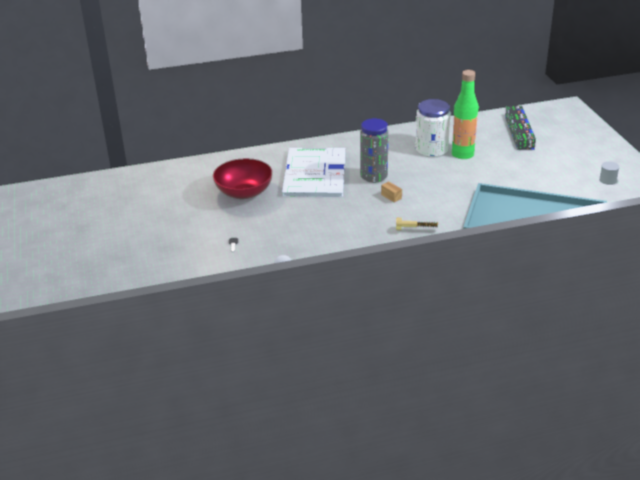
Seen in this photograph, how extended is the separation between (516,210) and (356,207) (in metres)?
0.38

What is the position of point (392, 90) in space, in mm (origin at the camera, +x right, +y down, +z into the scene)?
(364, -751, 4648)

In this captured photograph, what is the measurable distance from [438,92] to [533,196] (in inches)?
97.09

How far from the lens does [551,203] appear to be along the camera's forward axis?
2219 millimetres

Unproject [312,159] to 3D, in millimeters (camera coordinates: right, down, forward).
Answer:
(-19, -209, 2397)

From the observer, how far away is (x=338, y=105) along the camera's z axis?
453.1 centimetres

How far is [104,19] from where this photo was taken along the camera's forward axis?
217.08 inches

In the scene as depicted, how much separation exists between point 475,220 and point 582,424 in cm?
52.4

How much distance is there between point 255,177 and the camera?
233.2cm

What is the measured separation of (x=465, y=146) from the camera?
238.0cm

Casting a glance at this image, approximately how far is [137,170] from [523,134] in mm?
1014

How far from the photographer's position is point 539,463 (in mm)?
1972

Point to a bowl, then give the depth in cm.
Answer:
[243,177], 233.7 cm

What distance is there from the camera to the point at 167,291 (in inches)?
57.55

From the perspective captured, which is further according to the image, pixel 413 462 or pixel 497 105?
pixel 497 105

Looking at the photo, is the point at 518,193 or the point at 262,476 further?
the point at 518,193

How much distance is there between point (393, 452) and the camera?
1826 millimetres

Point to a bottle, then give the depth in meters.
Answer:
(465,119), 2.335 meters

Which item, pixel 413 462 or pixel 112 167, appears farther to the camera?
pixel 112 167
